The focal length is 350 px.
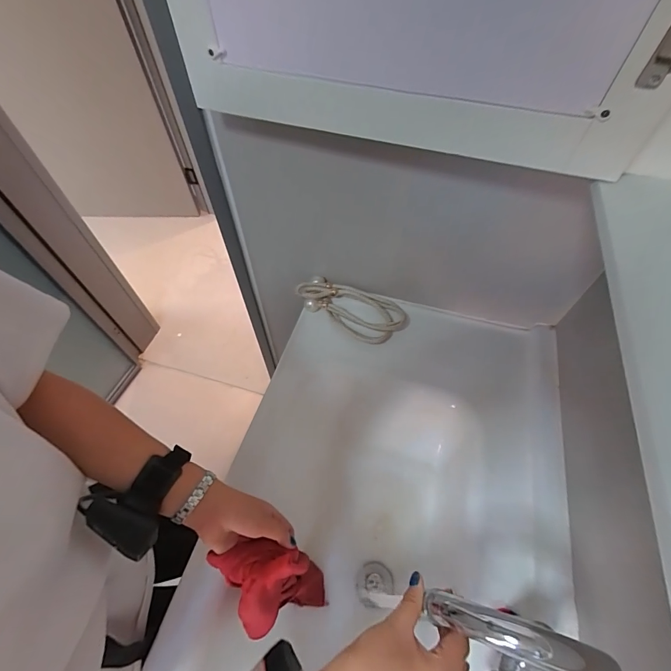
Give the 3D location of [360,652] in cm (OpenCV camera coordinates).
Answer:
(2.0, 25.4, 27.8)

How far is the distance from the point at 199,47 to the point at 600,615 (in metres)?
0.807

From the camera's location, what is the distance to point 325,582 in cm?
59.6

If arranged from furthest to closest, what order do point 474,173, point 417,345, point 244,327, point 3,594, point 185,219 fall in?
point 185,219
point 244,327
point 417,345
point 474,173
point 3,594

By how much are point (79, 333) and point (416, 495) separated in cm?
119.4

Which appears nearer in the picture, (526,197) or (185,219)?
(526,197)

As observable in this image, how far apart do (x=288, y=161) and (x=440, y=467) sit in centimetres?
59.0

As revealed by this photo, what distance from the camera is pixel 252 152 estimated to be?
1.863 ft

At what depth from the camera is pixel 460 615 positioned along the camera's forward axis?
0.912 feet

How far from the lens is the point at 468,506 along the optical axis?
571 mm

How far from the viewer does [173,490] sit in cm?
36.4

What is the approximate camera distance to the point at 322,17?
0.271 m

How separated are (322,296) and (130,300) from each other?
108.4 centimetres

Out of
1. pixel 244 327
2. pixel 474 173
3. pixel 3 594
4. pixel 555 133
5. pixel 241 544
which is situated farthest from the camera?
pixel 244 327

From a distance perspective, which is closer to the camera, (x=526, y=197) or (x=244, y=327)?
(x=526, y=197)

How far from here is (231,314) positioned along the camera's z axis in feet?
5.299

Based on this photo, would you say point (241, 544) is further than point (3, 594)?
Yes

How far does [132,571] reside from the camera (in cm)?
42.0

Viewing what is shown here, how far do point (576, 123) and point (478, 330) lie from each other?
0.418m

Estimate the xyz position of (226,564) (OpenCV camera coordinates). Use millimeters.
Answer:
(-125, 263, 398)

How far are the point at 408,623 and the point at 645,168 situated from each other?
0.512m

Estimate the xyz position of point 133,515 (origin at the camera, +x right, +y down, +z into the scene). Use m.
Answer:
(-0.202, 0.180, 0.346)

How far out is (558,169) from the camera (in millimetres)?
390
